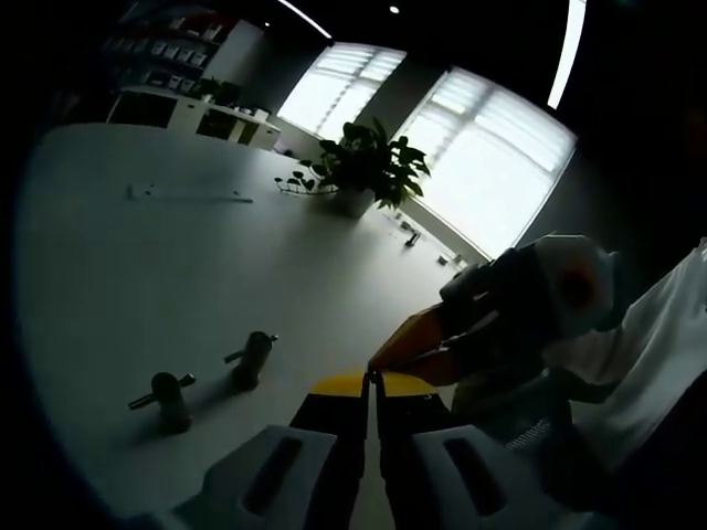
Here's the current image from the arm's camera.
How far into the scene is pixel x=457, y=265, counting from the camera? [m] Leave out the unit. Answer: 1.45
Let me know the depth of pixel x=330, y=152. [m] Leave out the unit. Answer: 0.70
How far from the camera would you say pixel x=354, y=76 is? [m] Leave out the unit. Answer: 2.55
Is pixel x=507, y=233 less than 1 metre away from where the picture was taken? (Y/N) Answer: N
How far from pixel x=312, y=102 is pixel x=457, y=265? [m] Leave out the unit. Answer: 3.31
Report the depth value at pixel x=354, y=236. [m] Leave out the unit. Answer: 0.68
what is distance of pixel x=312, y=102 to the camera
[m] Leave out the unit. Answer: 2.90
